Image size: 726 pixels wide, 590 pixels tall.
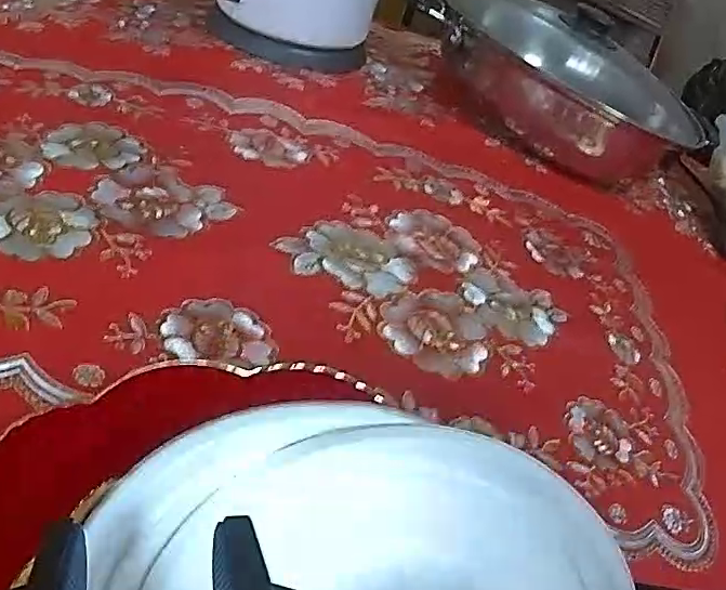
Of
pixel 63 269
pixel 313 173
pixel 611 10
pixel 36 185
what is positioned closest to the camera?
pixel 63 269

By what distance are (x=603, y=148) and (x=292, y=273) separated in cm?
30.7

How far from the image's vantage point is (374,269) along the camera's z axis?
1.145ft

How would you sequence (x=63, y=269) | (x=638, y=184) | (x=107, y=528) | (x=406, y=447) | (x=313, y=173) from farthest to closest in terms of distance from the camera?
1. (x=638, y=184)
2. (x=313, y=173)
3. (x=63, y=269)
4. (x=406, y=447)
5. (x=107, y=528)

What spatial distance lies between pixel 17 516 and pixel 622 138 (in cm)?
48.2

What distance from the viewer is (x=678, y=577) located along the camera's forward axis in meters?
0.282

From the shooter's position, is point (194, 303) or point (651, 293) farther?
point (651, 293)

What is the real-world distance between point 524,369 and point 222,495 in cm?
22.1

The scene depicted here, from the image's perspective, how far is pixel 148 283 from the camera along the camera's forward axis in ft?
0.936

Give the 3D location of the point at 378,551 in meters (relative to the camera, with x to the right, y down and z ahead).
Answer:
(0.006, 0.065, 0.163)

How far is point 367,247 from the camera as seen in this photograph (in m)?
0.360

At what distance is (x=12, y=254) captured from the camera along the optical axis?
0.267 m

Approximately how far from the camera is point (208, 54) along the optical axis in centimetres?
47.8

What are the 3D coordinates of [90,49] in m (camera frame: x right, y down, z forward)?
(-0.186, -0.185, 0.436)

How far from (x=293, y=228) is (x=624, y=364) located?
210 millimetres

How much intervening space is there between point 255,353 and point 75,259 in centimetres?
9.3

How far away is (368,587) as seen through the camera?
0.159 metres

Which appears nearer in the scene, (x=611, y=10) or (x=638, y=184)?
(x=638, y=184)

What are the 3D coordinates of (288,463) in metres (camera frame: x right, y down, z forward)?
(-0.018, 0.041, 0.160)

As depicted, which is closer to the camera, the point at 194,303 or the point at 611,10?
the point at 194,303

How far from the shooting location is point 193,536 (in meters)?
0.143

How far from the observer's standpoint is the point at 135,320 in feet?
0.874

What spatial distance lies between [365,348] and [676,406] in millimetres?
211
